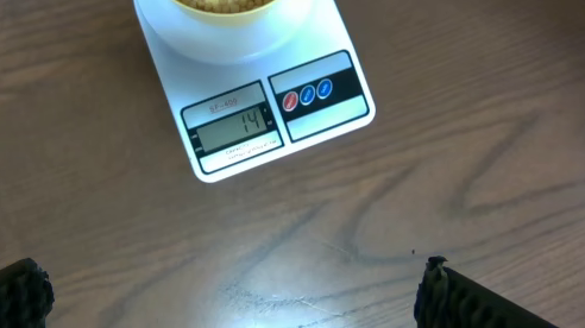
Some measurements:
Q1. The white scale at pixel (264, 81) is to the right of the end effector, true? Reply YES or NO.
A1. YES.

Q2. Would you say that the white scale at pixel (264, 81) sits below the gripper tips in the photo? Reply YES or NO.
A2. NO.

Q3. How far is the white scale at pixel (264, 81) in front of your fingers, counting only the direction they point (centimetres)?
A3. 22.6

